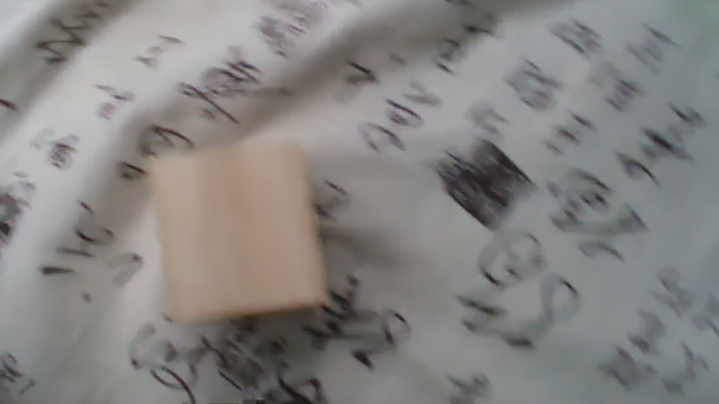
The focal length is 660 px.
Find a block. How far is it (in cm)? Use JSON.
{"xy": [239, 221], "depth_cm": 24.3}
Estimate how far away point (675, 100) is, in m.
0.304
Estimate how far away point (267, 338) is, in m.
0.296
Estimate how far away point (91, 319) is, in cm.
29.4
